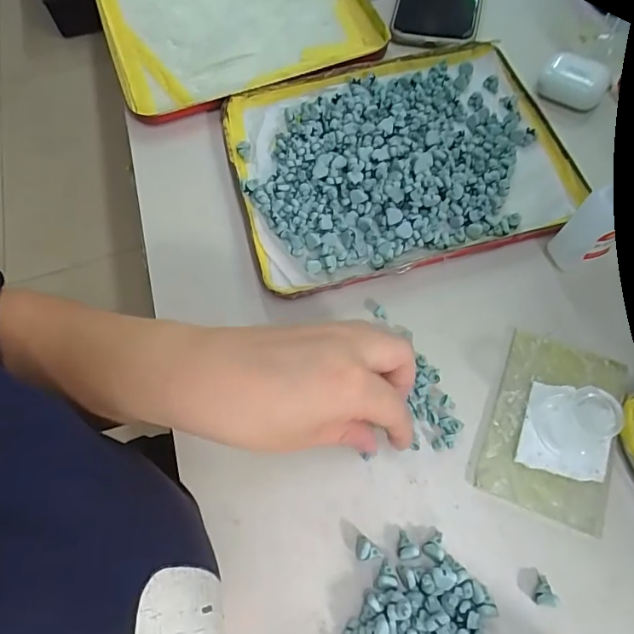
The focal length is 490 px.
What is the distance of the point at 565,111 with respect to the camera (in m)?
0.417

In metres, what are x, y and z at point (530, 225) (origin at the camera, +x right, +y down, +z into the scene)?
(0.158, -0.068, 0.361)

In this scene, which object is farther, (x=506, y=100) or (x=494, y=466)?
(x=506, y=100)

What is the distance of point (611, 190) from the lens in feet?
0.980

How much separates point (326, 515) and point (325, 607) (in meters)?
0.046

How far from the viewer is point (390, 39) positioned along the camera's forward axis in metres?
0.447

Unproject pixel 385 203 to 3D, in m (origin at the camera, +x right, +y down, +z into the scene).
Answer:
(0.051, -0.084, 0.360)

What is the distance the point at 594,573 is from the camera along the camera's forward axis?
263 millimetres

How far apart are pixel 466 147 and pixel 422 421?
0.711 ft

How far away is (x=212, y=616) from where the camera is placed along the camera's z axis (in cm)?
21.5

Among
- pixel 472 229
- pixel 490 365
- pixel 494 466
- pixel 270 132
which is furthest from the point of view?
pixel 270 132

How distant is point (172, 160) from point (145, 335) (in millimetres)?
233

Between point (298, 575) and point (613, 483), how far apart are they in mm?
186

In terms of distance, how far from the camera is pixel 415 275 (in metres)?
0.340

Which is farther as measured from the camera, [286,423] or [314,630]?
[314,630]

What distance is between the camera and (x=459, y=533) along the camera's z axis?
274mm

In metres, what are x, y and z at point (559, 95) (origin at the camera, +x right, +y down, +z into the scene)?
(0.206, -0.188, 0.414)

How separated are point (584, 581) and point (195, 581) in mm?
204

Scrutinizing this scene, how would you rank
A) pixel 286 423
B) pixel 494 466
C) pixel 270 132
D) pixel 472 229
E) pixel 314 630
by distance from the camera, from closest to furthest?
pixel 286 423 < pixel 314 630 < pixel 494 466 < pixel 472 229 < pixel 270 132

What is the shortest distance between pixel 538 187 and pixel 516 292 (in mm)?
93

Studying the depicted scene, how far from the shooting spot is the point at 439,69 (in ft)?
1.395

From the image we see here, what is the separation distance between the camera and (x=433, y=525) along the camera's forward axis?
0.275 metres

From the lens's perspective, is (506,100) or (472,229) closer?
(472,229)
